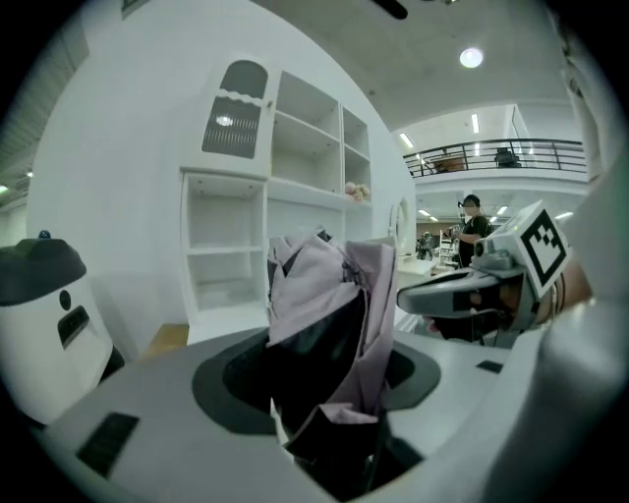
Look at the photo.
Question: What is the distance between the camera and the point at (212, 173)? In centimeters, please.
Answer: ~38.4 centimeters

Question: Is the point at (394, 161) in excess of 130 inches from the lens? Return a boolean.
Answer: false

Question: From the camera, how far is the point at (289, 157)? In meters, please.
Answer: ~0.767 meters

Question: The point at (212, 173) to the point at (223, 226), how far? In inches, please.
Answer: ~11.3 inches

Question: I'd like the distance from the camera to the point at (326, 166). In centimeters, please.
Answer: ~77.3 centimeters

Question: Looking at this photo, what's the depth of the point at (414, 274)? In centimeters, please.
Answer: ~120.1 centimeters

